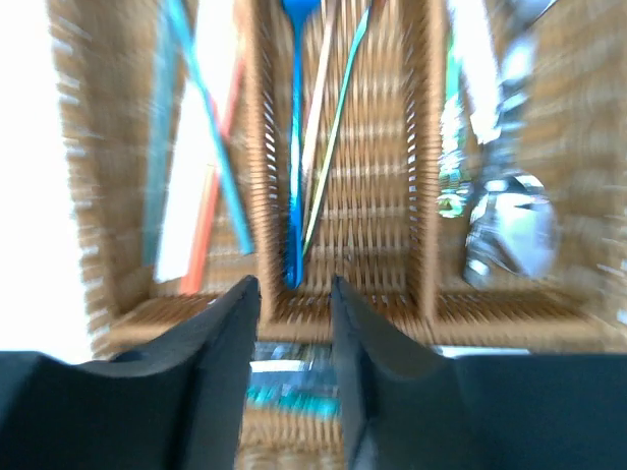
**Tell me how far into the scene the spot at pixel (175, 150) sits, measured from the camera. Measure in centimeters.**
25.5 cm

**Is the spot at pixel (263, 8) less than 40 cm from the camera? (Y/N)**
Y

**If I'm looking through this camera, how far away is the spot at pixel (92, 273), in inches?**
8.5 in

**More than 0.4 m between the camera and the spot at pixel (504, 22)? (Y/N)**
N

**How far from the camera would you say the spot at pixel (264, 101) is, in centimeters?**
21.6 cm

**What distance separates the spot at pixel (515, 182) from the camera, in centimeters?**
23.2 cm

